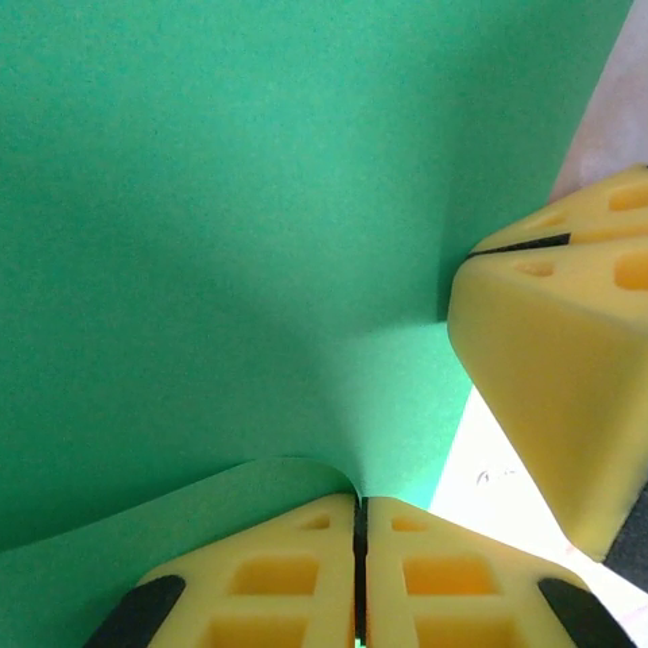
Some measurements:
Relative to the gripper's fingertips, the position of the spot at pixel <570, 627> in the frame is lower.
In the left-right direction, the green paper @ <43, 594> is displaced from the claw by 4 cm left.
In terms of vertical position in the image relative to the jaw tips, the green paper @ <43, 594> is further down.
